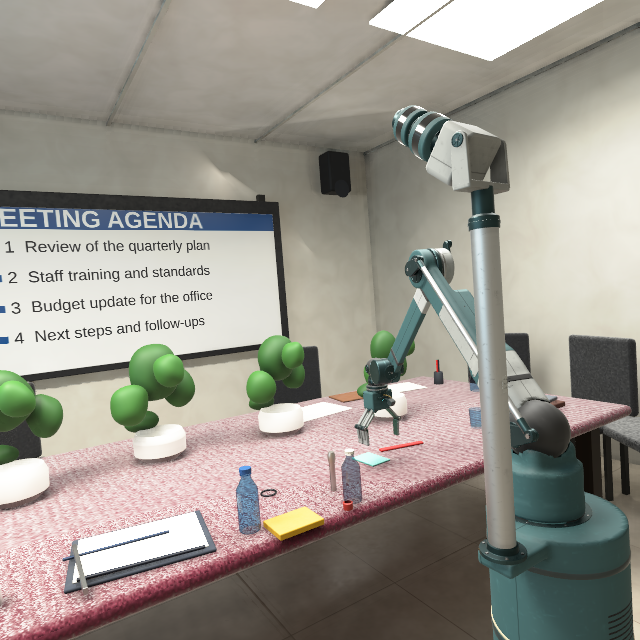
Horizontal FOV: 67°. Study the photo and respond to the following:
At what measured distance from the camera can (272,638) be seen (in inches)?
82.29

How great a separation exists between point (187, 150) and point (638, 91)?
387.8 centimetres

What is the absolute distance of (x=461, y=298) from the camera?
1341mm

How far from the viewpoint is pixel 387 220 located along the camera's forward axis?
5784 mm

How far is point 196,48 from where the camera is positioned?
10.763 ft

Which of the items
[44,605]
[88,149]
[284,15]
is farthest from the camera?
[88,149]

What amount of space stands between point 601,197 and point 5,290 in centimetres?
477.3

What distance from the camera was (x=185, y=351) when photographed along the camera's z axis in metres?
4.67

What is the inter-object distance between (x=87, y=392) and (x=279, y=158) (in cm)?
315.6

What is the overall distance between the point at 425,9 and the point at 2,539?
11.251 feet

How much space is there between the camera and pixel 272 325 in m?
5.17

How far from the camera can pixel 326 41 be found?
10.888 ft

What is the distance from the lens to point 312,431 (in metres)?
2.57

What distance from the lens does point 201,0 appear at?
2.77 m

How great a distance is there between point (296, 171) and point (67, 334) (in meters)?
2.99

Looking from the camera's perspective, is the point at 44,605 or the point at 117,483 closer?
the point at 44,605

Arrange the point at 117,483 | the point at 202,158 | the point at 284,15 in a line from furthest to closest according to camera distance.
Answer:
the point at 202,158, the point at 284,15, the point at 117,483

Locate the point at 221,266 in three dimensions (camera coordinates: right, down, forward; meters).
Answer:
(-0.999, -0.543, 4.861)

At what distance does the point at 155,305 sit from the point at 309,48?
257.3 cm

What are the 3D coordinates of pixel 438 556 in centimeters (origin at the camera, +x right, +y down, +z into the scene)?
(64.9, 129.6, 262.5)

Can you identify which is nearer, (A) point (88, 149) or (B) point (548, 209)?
(B) point (548, 209)

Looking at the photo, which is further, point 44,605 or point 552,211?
point 552,211

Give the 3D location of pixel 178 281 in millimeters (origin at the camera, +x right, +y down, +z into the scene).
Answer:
(-1367, -372, 4628)
